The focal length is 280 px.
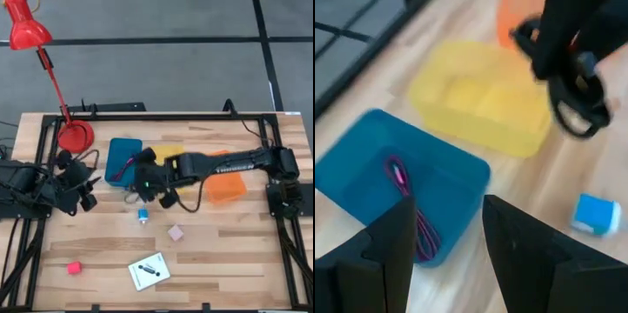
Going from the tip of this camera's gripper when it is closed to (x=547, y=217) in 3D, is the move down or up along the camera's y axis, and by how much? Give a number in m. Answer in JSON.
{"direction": "down", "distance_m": 0.049}

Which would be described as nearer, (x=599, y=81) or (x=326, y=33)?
(x=599, y=81)

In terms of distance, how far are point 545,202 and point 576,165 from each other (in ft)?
0.218

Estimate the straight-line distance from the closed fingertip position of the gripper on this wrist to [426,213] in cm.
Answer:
24.5

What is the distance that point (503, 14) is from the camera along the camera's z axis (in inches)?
18.69

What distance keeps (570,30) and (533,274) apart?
16.3 cm

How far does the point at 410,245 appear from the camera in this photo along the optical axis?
0.276 ft

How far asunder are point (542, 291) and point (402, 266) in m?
0.035

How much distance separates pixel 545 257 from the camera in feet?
0.214

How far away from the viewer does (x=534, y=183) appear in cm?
36.3

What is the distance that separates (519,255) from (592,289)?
2.8cm

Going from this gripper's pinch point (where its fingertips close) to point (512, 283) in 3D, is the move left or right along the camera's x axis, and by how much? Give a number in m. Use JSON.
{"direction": "right", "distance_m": 0.019}

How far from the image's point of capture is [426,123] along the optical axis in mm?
414

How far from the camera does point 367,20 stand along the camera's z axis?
208.6 centimetres

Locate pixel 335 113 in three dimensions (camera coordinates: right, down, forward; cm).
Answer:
(-22.6, -7.2, 44.1)

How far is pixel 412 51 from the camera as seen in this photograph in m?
0.515

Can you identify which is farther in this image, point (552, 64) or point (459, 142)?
point (459, 142)

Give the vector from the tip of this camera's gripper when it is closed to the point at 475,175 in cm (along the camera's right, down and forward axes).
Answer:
(1.1, 0.2, 22.2)

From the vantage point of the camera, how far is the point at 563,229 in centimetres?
33.1

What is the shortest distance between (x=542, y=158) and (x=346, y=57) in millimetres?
1888

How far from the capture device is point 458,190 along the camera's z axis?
1.178ft

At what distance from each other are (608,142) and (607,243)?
0.437ft

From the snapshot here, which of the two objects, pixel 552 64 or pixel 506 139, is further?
pixel 506 139

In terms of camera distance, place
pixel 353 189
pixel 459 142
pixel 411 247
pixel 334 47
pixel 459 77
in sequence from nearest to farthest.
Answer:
pixel 411 247
pixel 353 189
pixel 459 142
pixel 459 77
pixel 334 47

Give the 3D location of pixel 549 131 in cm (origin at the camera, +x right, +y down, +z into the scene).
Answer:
(10.3, -3.4, 40.4)

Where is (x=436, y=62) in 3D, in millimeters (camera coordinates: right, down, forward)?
(-52, -137, 408)

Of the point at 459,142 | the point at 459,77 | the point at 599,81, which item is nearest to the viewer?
the point at 599,81
